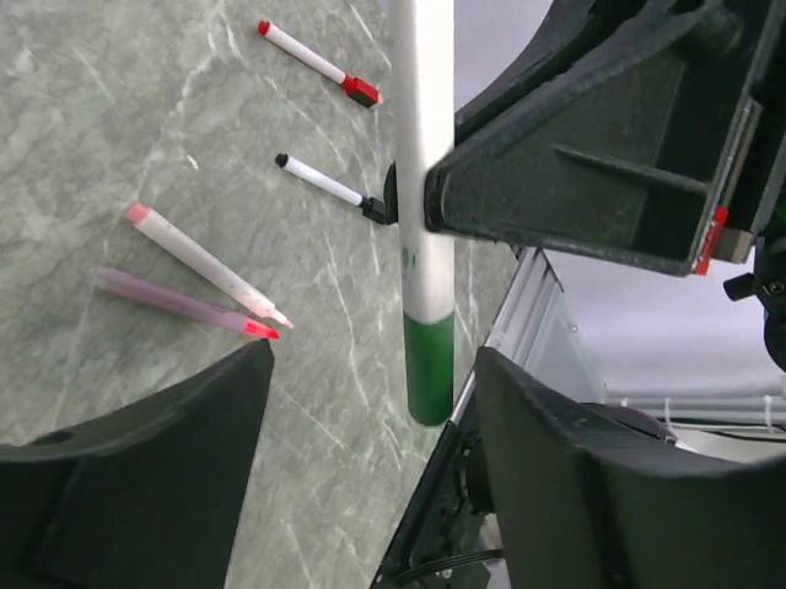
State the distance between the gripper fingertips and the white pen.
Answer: Measured from the fingertips, the white pen is 8.0 cm away.
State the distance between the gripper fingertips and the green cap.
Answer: Measured from the fingertips, the green cap is 3.7 cm away.
